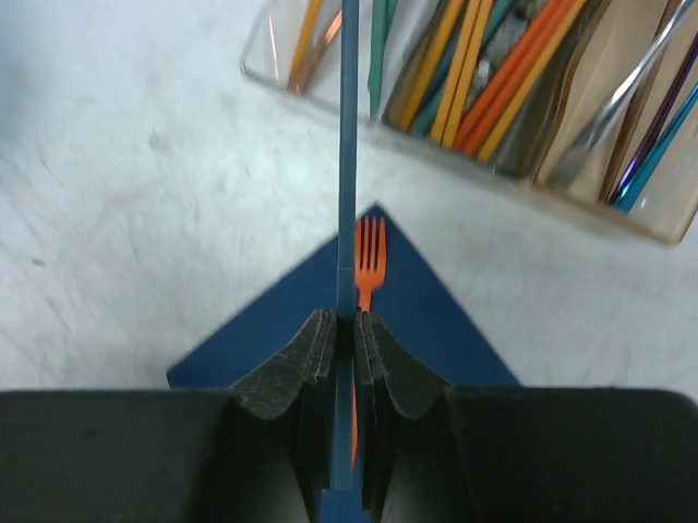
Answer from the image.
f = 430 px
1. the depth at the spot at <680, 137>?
roughly 23.6 centimeters
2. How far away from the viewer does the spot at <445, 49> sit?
roughly 24.7 centimeters
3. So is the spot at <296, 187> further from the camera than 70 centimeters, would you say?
no
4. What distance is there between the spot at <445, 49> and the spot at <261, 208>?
roughly 15.3 centimeters
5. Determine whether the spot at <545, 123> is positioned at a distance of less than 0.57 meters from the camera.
yes
